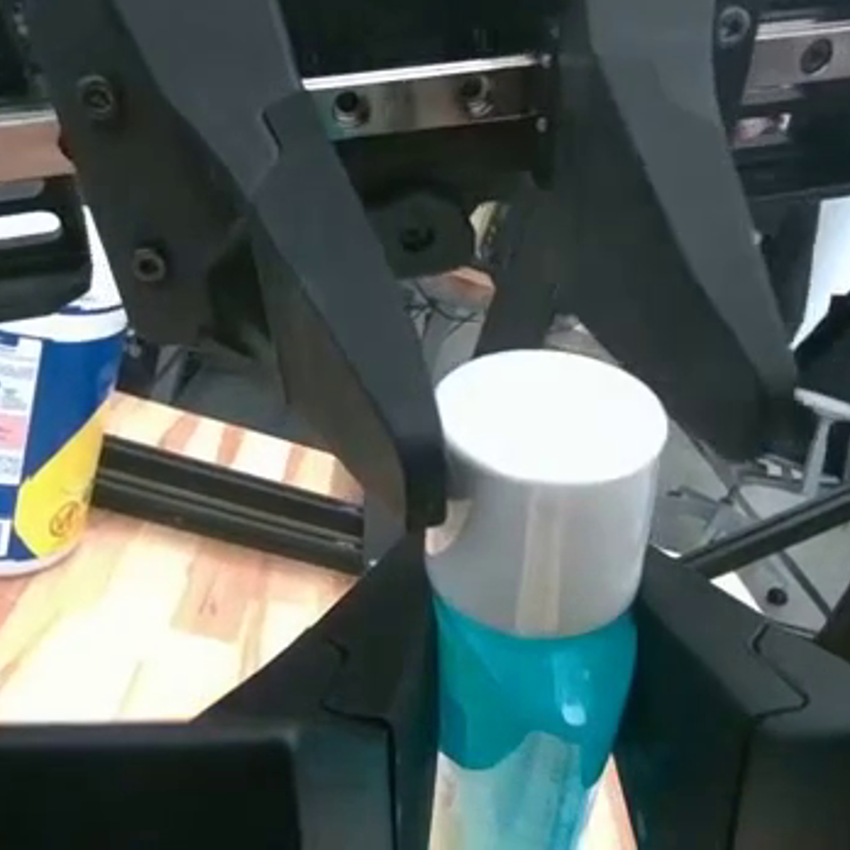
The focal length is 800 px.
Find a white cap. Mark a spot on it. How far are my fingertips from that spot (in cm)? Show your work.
Where the fingertips would meet: pixel (520, 556), depth ≈ 11.0 cm
White cap: pixel (553, 418), depth ≈ 7.2 cm
Ahead = object depth - fingertip depth = 7.2 - 11.0 = -3.8 cm
Right of the fingertips ≈ 0.0 cm
Down from the fingertips ≈ -1.9 cm
Straight-line distance = √(ahead² + right² + down²) = √((-3.8)² + 0.0² + (-1.9)²) = 4.2 cm
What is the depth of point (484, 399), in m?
0.075
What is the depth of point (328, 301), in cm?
7.6
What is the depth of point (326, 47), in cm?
11.8
